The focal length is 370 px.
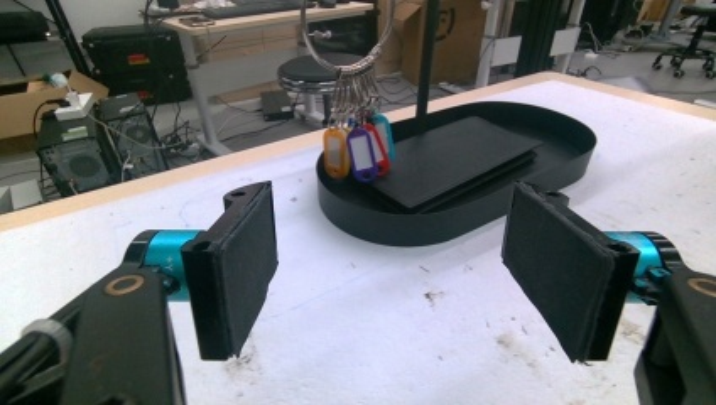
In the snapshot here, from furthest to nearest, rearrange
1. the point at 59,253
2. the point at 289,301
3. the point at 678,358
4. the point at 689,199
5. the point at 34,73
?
1. the point at 34,73
2. the point at 689,199
3. the point at 59,253
4. the point at 289,301
5. the point at 678,358

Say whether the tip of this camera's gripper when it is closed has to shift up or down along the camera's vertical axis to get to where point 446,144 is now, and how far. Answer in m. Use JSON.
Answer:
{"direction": "up", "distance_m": 0.064}

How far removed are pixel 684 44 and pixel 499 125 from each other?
361.0cm

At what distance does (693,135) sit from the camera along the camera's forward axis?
0.424 meters

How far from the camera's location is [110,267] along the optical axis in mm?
269

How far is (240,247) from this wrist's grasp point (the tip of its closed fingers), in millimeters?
48

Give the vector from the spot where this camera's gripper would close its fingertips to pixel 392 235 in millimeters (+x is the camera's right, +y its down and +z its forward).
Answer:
(16, 19, 159)

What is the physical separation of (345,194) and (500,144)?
0.559ft

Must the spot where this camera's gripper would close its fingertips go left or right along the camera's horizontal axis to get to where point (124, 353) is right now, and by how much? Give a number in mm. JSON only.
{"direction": "left", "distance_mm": 42}

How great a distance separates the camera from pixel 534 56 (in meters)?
1.275

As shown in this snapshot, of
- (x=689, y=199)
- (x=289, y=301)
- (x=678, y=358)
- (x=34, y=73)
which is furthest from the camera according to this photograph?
(x=34, y=73)

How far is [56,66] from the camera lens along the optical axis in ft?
7.263

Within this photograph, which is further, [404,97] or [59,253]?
[404,97]

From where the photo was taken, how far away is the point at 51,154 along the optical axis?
1.164 meters

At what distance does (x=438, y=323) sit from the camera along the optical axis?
0.722 feet

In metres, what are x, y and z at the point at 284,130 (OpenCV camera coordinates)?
(-0.398, -0.384, 2.016)

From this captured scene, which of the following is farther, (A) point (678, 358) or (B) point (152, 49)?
(B) point (152, 49)

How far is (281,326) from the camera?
222 millimetres

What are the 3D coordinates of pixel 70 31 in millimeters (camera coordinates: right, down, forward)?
(-1782, -1053, 2255)

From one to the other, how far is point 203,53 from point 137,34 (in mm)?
907

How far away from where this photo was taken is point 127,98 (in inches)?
60.59

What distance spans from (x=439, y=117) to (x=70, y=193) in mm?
1350

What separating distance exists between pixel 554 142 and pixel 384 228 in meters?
0.263

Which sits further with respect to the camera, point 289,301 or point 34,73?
point 34,73

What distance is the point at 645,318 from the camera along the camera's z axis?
0.715 ft

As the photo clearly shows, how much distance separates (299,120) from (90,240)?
6.200 ft

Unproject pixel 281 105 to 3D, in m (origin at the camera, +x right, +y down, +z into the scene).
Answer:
(-0.454, -0.571, 2.196)
